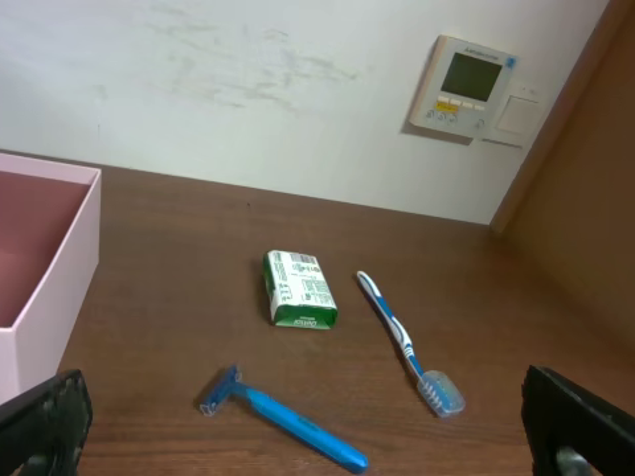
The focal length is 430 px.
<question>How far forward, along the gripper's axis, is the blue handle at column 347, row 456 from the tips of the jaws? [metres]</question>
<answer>Around 0.120 metres forward.</answer>
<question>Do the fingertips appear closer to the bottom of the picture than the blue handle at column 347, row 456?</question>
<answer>No.</answer>
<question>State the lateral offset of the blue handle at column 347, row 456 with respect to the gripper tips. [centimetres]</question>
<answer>Should be 3.3 centimetres right.</answer>
